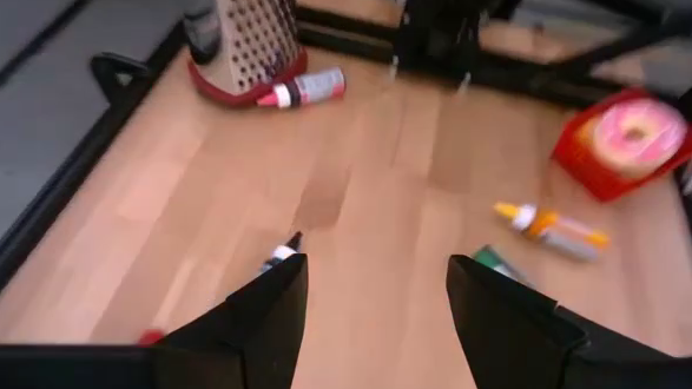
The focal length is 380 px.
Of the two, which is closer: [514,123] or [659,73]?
[514,123]

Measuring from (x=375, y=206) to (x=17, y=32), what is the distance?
84.80 inches

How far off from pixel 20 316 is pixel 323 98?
0.404m

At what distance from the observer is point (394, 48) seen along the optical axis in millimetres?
572

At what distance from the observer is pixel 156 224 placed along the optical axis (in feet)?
1.331

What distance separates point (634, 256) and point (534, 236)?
5.03 inches

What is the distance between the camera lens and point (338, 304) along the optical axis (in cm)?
37.9

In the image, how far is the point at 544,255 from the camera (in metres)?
0.433

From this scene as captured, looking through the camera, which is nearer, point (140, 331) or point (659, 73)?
point (140, 331)

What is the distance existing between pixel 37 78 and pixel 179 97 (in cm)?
158.7

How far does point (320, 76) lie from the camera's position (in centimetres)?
51.0

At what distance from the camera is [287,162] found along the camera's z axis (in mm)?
468

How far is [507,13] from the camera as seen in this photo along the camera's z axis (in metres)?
0.690

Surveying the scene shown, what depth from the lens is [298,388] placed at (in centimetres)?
33.4

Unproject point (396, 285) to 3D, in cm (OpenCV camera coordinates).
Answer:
(5.3, 9.5, 39.6)

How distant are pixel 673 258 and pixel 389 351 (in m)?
0.364

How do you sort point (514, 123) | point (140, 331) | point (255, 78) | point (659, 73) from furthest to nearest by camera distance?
point (659, 73) > point (514, 123) > point (255, 78) > point (140, 331)

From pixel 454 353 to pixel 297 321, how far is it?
1.056 ft

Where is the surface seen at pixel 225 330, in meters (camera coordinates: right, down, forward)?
(-0.020, 0.023, 0.062)

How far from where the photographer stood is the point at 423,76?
0.579m

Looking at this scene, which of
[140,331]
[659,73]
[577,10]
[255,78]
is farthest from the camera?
[577,10]

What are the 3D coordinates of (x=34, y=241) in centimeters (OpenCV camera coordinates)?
(-31.5, 4.7, 37.8)

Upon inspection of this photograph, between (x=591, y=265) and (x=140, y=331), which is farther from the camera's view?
(x=591, y=265)
